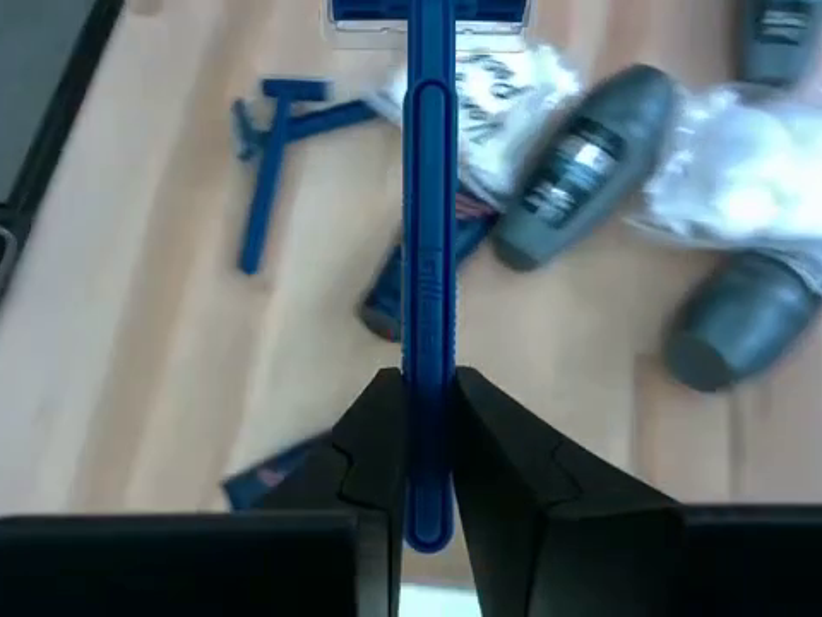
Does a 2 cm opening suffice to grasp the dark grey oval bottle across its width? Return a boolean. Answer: False
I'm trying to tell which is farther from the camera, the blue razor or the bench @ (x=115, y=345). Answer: The bench
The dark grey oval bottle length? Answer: 11.7 cm
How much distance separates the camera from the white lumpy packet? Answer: 24.7 cm
